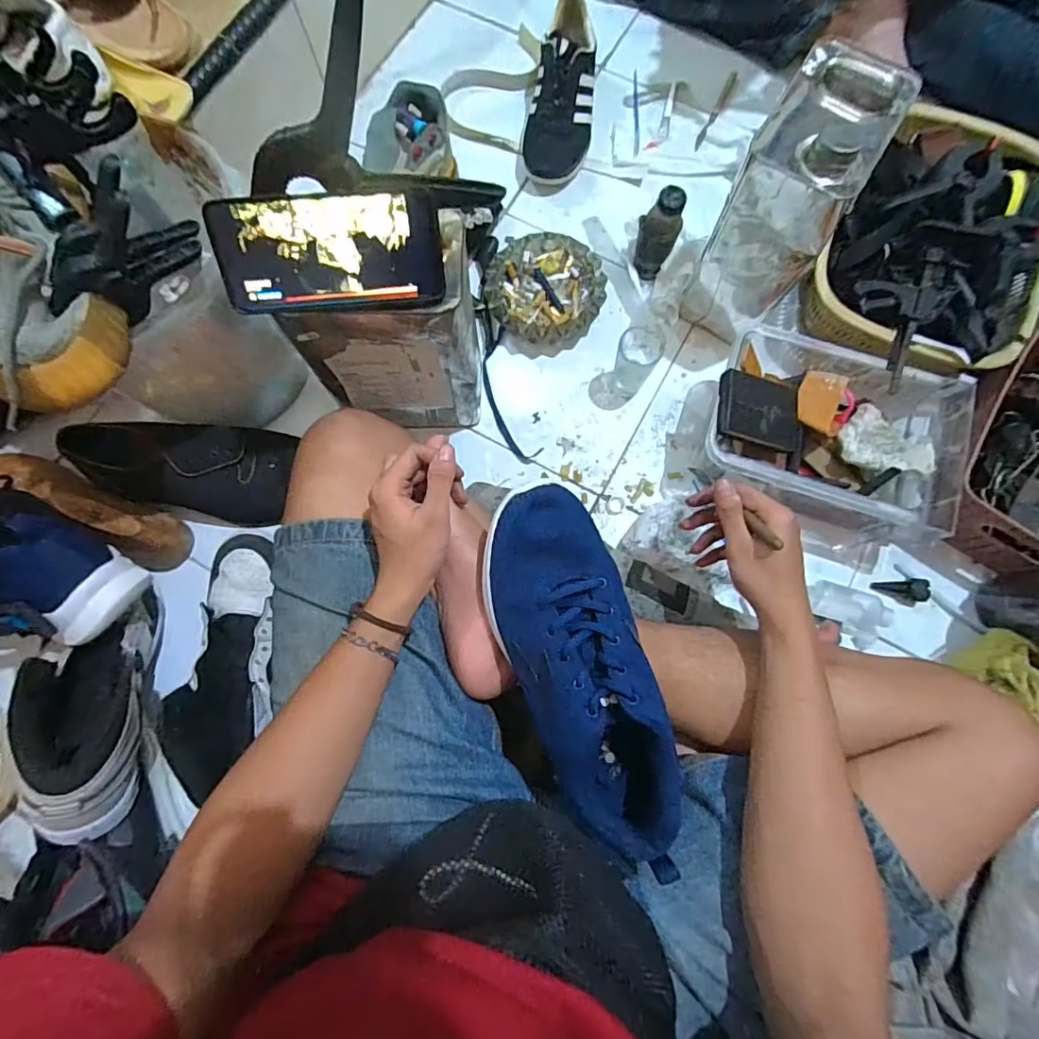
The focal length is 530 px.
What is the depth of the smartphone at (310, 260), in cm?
40.9
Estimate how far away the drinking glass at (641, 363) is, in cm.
62.8
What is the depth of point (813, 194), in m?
0.527
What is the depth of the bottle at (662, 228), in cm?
64.2
